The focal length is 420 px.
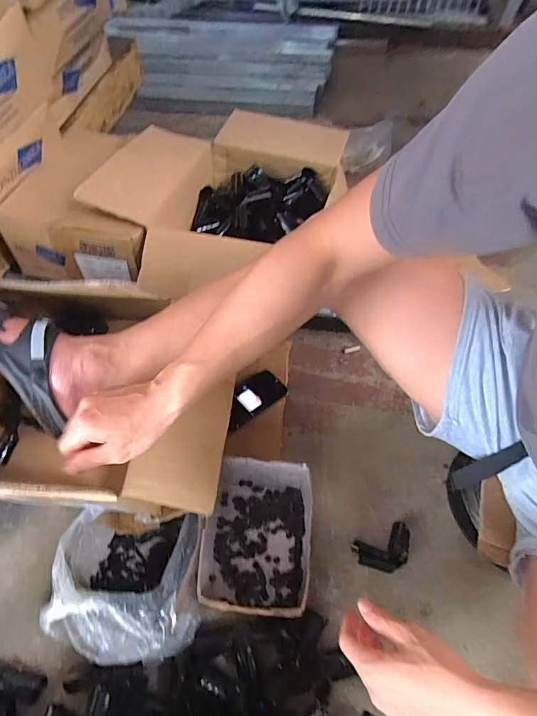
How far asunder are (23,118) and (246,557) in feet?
2.845

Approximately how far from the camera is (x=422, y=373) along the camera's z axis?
1.898 ft

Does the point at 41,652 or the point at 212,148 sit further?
the point at 212,148

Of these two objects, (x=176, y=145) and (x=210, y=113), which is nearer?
(x=176, y=145)

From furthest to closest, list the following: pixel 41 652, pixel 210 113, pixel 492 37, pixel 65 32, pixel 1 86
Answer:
pixel 492 37
pixel 210 113
pixel 65 32
pixel 1 86
pixel 41 652

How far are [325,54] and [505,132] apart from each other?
1513 millimetres

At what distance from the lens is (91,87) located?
107.1cm

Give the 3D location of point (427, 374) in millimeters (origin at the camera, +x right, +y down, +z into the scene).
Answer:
(206, 27, 577)

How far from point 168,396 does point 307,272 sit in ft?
0.600

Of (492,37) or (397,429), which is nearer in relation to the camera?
(397,429)

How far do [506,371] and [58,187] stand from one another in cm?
88.4

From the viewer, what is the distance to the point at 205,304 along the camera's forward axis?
562 millimetres

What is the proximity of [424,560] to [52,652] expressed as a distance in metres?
0.565

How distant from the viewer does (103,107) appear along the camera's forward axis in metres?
1.138

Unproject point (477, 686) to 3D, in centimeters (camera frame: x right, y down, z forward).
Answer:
(16.7, 26.6, 33.2)

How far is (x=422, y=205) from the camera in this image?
0.326 metres

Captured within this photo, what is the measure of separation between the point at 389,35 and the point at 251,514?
172.2 centimetres

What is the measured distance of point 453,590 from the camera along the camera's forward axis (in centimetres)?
62.0

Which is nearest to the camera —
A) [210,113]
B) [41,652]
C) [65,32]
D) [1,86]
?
[41,652]

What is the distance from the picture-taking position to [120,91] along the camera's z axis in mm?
1194

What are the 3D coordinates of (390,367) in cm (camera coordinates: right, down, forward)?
(16.4, 1.8, 59.6)

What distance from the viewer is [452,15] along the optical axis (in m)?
1.624

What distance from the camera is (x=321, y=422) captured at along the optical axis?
780 mm
